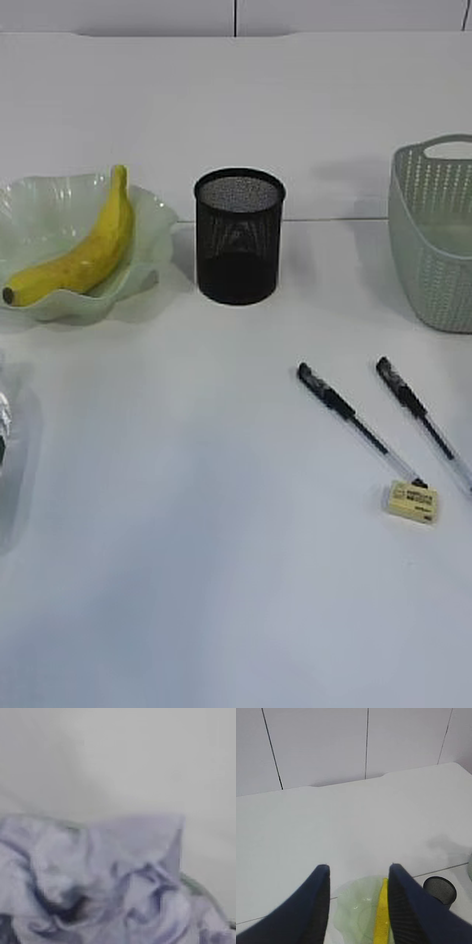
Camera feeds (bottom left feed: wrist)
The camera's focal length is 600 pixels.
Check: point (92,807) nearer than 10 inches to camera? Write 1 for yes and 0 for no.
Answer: 0
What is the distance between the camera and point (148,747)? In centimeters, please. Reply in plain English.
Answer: In this image, the depth of point (148,747) is roughly 39.8 centimeters.
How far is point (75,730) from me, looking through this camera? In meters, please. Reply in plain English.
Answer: In this image, the depth of point (75,730) is roughly 0.394 meters.
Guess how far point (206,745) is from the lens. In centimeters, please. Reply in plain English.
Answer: The z-distance from the camera to point (206,745) is 40.6 centimeters.
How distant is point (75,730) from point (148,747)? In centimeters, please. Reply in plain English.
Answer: The estimated distance from point (75,730) to point (148,747) is 4.9 centimeters.
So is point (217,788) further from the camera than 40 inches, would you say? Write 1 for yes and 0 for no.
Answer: 0
